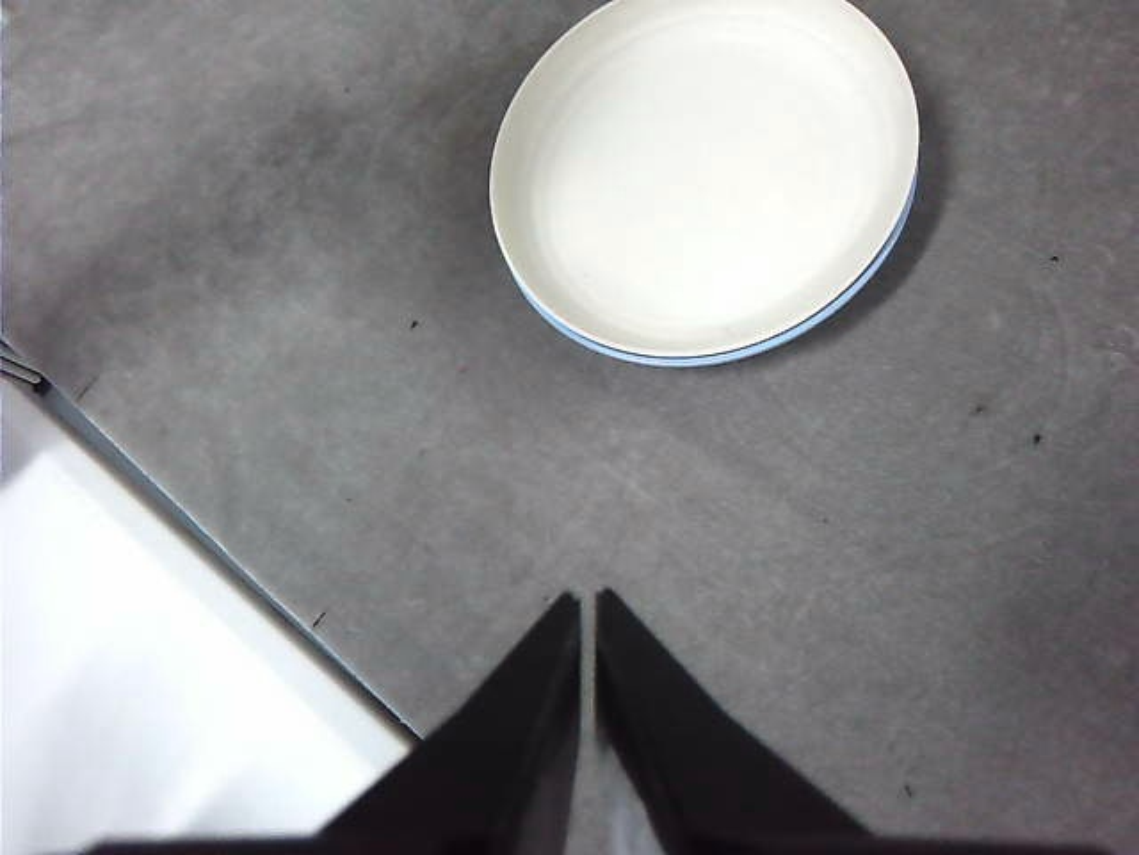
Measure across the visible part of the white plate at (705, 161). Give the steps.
Physical span ≈ 19.8 cm
Opposite edges: (492, 181), (913, 181)
Span in pixels = 913 − 492 = 421 px
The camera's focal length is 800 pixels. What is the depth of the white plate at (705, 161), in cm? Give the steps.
Depth = focal length × physical span / span in pixels = 800 × 19.8 / 421 = 37.6 cm
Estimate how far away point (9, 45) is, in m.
0.620
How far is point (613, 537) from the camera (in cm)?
36.2
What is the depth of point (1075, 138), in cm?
36.5
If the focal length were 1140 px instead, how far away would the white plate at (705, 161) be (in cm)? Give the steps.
Depth = focal length × physical span / span in pixels = 1140 × 19.8 / 421 = 53.6 cm
